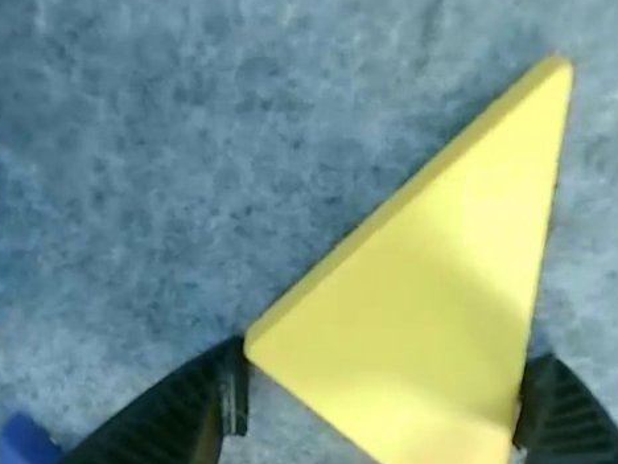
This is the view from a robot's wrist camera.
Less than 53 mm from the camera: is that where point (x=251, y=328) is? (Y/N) N
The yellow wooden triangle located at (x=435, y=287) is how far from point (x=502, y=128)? Approximately 28 mm.
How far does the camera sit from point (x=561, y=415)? 97 mm.
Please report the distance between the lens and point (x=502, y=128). 92 mm or so.
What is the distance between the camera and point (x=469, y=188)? Somewhere near 96 mm.
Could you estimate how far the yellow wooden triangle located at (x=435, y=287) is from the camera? About 101 mm.
